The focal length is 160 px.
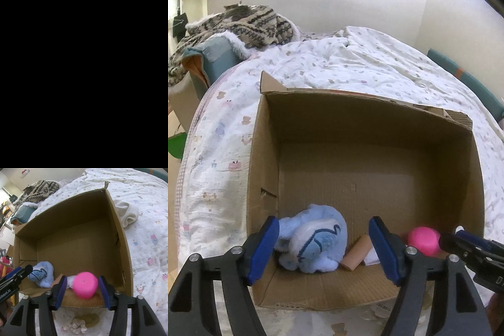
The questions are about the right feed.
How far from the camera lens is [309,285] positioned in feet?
0.41

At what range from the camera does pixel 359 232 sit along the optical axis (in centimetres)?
20.2

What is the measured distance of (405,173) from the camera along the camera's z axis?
243mm

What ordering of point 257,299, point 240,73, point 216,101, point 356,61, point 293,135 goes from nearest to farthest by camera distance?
point 257,299
point 293,135
point 216,101
point 240,73
point 356,61

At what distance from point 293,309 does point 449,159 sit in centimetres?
29.6

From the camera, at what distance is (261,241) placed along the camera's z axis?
3.08 inches

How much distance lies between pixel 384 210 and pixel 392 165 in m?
0.07

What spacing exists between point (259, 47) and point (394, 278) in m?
0.78

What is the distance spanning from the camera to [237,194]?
205 millimetres

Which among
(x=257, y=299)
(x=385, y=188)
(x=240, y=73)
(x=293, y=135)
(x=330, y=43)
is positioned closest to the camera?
(x=257, y=299)

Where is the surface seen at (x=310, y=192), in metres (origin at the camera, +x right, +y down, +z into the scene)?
(-0.034, 0.033, 0.208)

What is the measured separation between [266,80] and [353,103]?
0.09 meters

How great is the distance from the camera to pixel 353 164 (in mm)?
229

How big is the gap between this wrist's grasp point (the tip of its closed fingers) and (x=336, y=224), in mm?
43

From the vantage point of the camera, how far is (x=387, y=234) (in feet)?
0.30

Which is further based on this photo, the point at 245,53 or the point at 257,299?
the point at 245,53

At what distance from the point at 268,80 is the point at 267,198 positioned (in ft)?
0.40

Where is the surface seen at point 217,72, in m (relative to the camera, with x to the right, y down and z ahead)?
(-0.321, -0.275, 0.288)

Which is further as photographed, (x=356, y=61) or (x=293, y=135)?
(x=356, y=61)

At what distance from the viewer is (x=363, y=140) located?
0.737 ft

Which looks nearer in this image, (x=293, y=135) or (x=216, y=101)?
(x=293, y=135)

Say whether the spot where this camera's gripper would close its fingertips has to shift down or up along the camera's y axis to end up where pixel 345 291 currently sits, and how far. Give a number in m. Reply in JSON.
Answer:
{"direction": "down", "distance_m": 0.073}

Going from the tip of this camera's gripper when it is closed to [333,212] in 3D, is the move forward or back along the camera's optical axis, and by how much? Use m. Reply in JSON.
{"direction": "forward", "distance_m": 0.059}

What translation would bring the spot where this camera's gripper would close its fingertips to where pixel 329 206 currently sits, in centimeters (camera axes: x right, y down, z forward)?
(0.2, 0.7, 6.3)

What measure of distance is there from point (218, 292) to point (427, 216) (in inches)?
13.44

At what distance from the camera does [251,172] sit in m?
0.10

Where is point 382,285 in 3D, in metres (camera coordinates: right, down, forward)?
(0.049, 0.116, 0.123)
